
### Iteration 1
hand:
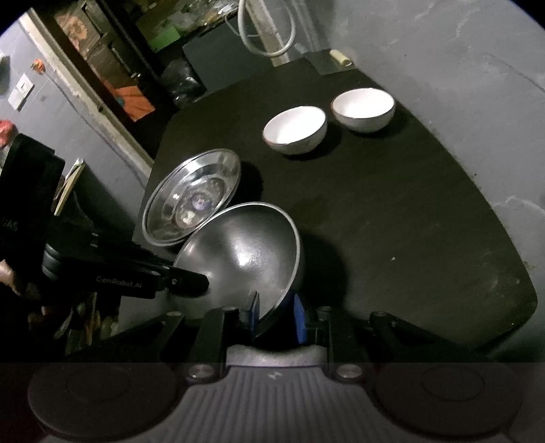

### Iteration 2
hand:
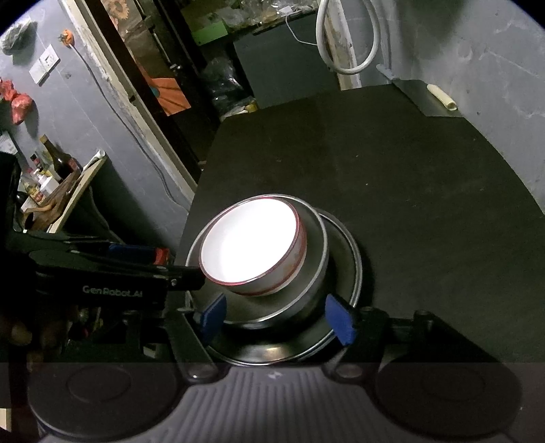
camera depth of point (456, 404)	35 mm
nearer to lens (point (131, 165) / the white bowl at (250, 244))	the white bowl at (250, 244)
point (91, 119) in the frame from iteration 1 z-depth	745 mm
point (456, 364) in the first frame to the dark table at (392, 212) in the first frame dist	208 mm
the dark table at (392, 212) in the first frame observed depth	235 mm
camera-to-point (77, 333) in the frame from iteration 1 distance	781 mm
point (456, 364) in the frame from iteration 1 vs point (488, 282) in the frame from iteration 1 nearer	point (456, 364) in the frame from iteration 1
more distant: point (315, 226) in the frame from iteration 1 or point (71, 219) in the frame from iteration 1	point (71, 219) in the frame from iteration 1
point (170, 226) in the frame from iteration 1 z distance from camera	333 mm
